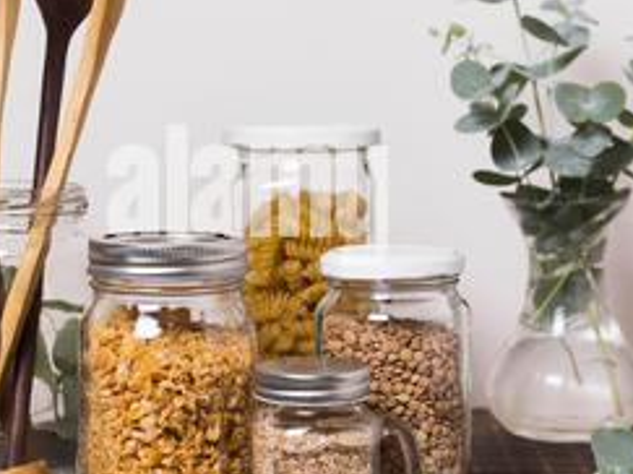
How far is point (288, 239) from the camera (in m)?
1.071
